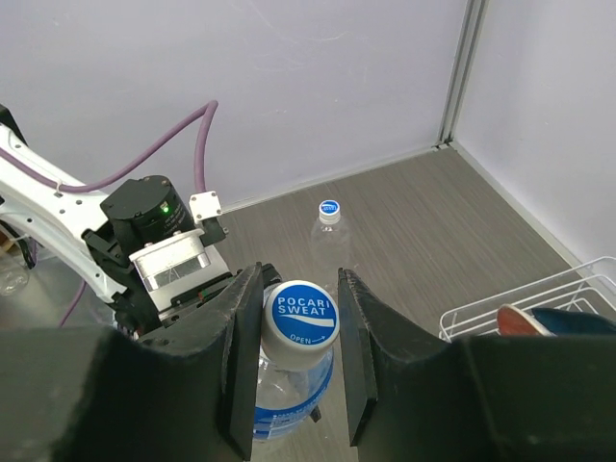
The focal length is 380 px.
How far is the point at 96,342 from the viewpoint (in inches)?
1.32

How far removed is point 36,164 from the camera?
1.333 ft

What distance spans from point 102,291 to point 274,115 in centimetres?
48.0

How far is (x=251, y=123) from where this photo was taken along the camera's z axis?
0.797 m

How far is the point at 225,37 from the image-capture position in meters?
0.658

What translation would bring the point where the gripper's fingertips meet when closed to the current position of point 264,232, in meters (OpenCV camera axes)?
(-0.093, -0.014, 0.653)

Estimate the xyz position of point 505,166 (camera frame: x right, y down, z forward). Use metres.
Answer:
(0.434, -0.142, 0.826)

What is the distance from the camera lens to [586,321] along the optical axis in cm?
49.7

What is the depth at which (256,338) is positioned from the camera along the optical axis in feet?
0.256

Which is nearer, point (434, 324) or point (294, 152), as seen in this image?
point (434, 324)

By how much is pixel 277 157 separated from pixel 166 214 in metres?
0.593

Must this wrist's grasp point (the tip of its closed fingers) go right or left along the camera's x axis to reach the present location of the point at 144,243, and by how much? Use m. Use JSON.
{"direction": "left", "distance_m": 0.136}

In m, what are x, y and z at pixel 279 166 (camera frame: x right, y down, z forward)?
(-0.071, -0.152, 0.902)

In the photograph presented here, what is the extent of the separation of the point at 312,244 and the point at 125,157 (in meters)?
0.440

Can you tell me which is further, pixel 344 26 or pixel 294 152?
pixel 294 152

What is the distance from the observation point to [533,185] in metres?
0.768

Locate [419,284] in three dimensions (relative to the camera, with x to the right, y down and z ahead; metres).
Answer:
(0.202, 0.099, 0.692)

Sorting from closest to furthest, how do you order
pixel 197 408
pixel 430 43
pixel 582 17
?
pixel 197 408 → pixel 582 17 → pixel 430 43

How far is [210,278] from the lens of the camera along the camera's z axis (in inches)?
10.41

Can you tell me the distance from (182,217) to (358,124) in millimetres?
652

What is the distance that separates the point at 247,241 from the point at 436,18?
1.954ft

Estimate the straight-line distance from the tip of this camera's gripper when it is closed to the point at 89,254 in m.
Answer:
0.337

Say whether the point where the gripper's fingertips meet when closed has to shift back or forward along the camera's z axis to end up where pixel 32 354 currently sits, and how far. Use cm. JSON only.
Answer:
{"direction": "back", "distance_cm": 11.7}

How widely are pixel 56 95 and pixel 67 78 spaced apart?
3.9 cm

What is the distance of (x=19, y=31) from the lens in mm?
563

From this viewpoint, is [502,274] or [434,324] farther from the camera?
[502,274]

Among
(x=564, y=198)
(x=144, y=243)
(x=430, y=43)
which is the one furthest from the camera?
(x=430, y=43)
